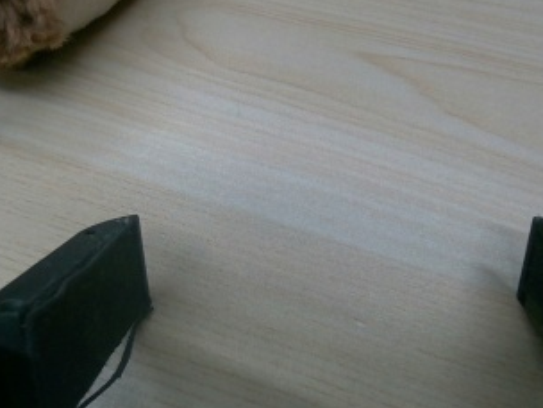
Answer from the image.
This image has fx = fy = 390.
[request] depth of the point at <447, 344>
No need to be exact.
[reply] 0.09 metres
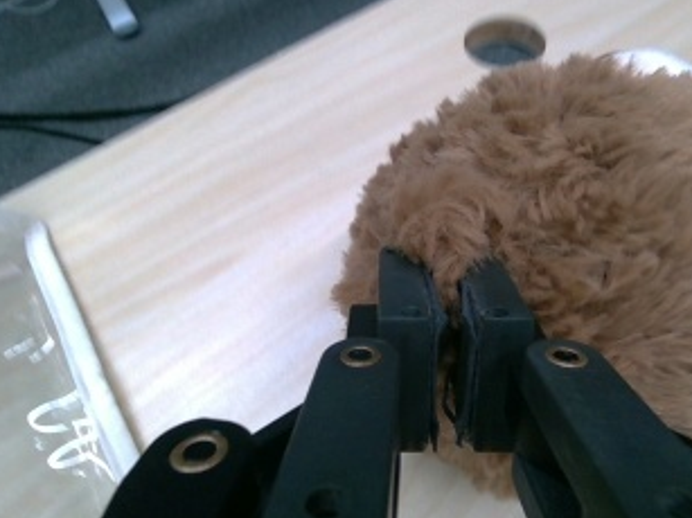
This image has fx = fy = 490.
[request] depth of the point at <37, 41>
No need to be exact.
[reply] 1.48 metres
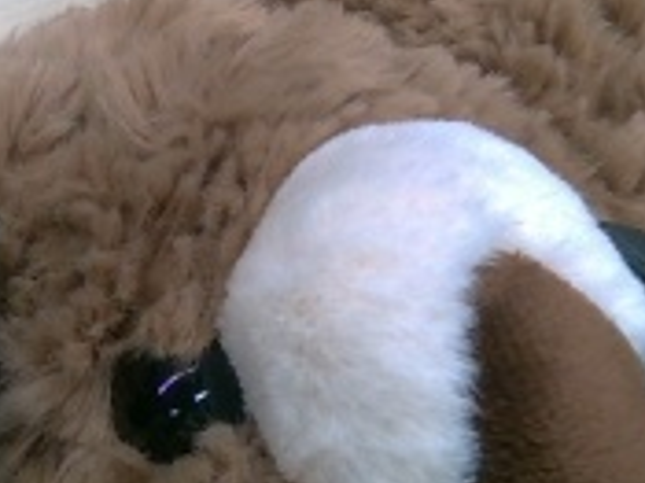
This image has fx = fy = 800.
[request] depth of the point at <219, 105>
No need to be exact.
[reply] 0.13 metres
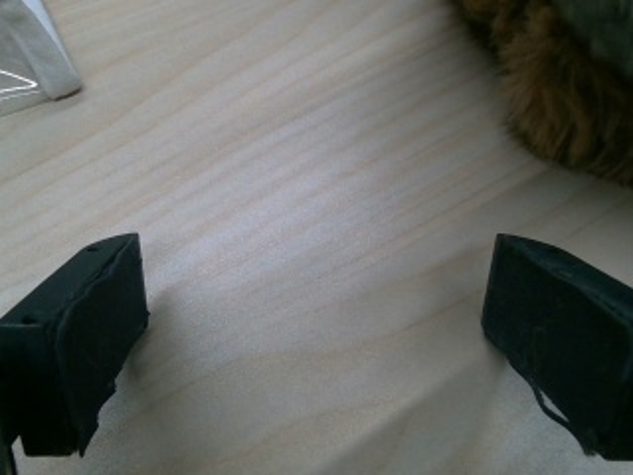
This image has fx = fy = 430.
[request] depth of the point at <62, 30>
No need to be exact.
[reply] 0.15 metres
